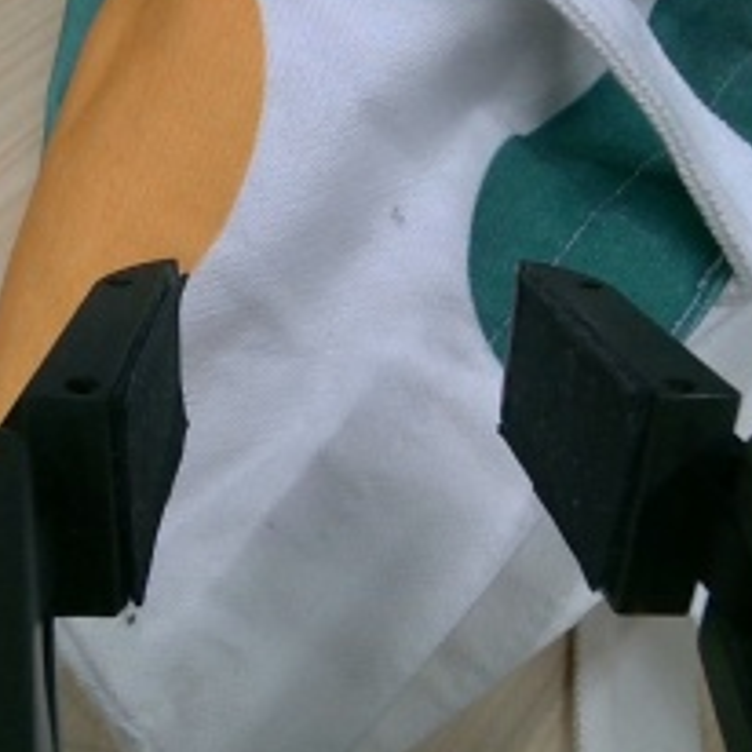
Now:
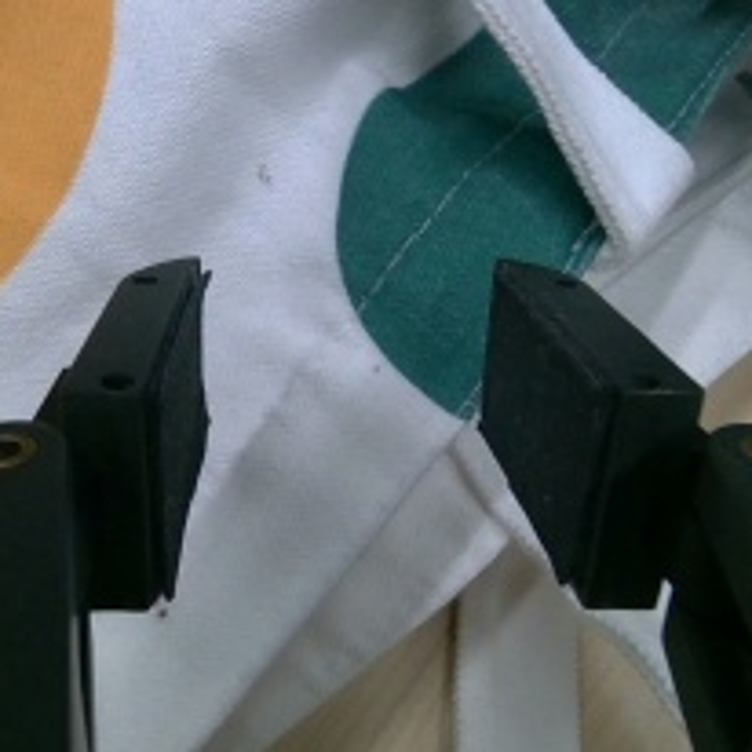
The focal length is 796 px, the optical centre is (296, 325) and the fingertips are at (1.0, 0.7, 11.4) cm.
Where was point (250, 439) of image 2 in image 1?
[391, 459]
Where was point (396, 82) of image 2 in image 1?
[520, 129]
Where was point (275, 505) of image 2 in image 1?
[417, 521]
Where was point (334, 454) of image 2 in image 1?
[470, 474]
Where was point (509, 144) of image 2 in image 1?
[629, 187]
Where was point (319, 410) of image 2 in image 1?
[454, 433]
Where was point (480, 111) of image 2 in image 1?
[598, 157]
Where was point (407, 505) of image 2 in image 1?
[540, 526]
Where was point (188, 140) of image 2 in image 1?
[331, 183]
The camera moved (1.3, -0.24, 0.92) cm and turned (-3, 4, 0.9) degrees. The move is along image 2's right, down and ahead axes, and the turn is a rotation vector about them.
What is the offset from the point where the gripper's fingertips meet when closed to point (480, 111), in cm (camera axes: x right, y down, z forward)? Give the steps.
In image 1: (598, 157)
Lens distortion: small
Corrected for the turn = (598, 157) rotated by (3, -4, -0.9) degrees = (536, 113)
Disparity in x = 536 − 480 = 56 px
Pixels from centre = 536 − 296 = 240 px
Depth = (focal length × move right − pixels from centre × move ahead) / disparity = (796 × 1.3 − 240 × 0.92) / 56 = (1034.8 − 220.8) / 56 = 814 / 56 = 14.5 cm
Right of the camera = (x − centre x) × depth / focal length = (480 − 296) × 14.5 / 796 = 3.4 cm
Down from the camera = (y − centre y) × depth / focal length = (111 − 325) × 14.5 / 796 = -3.9 cm
From the fingertips = (right, down, depth) − fingertips = (3.4, -3.9, 14.5) − (1.0, 0.7, 11.4) = (2.4, -4.6, 3.1) cm
Between the fingers? no
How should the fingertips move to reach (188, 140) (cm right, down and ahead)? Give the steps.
In image 1: (331, 183)
Lens distortion: small
Corrected for the turn = (331, 183) rotated by (3, -4, -0.9) degrees = (273, 140)
Disparity in x = 273 − 188 = 85 px
Pixels from centre = 273 − 296 = -23 px
Depth = (focal length × move right − pixels from centre × move ahead) / disparity = (796 × 1.3 − (-23) × 0.92) / 85 = (1034.8 − (-21.16)) / 85 = 1055.96 / 85 = 12.4 cm
Right of the camera = (x − centre x) × depth / focal length = (188 − 296) × 12.4 / 796 = -1.7 cm
Down from the camera = (y − centre y) × depth / focal length = (140 − 325) × 12.4 / 796 = -2.9 cm
From the fingertips = (right, down, depth) − fingertips = (-1.7, -2.9, 12.4) − (1.0, 0.7, 11.4) = (-2.7, -3.6, 1.0) cm
Between the fingers? no
